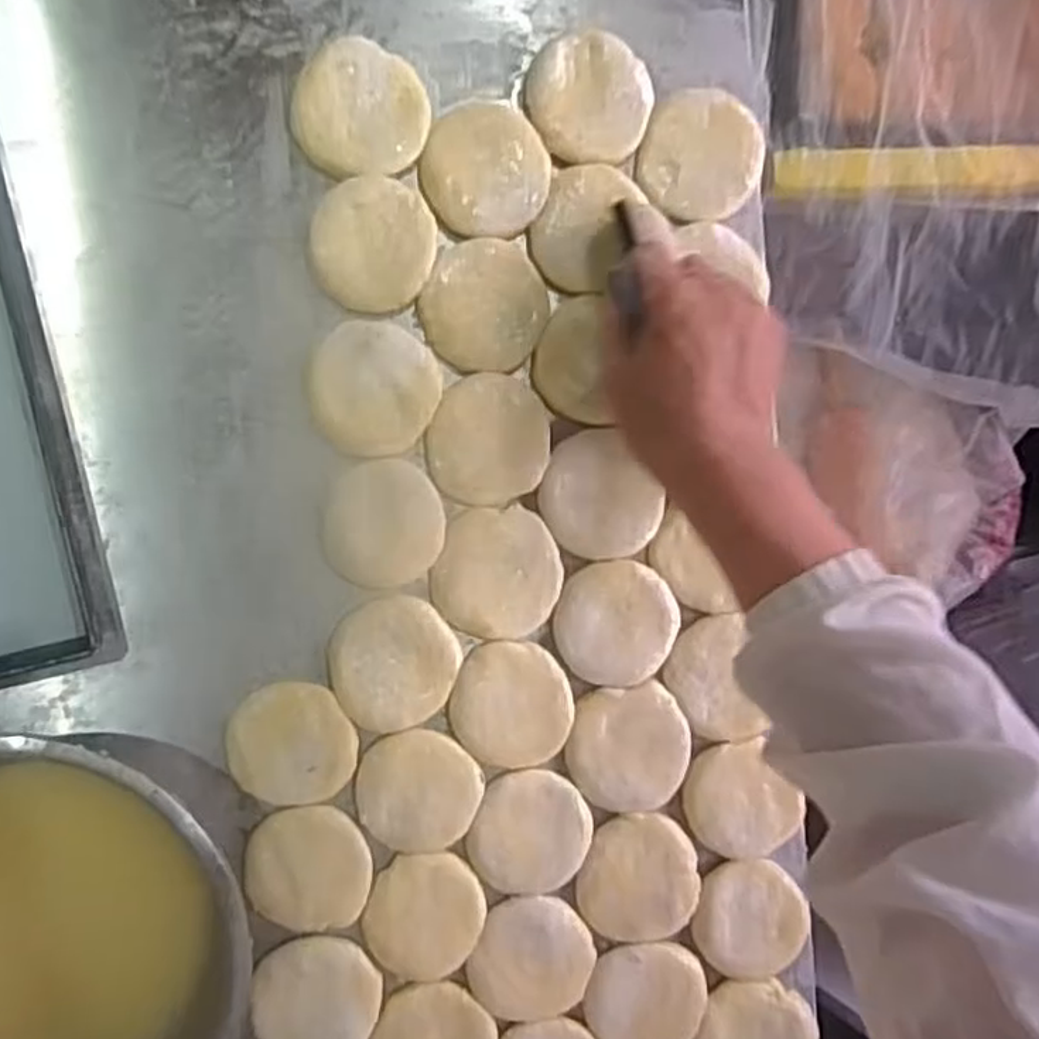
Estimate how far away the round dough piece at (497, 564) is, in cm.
57.0
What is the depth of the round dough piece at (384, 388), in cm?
56.4
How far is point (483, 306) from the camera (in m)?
0.562
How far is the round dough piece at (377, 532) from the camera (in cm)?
55.9
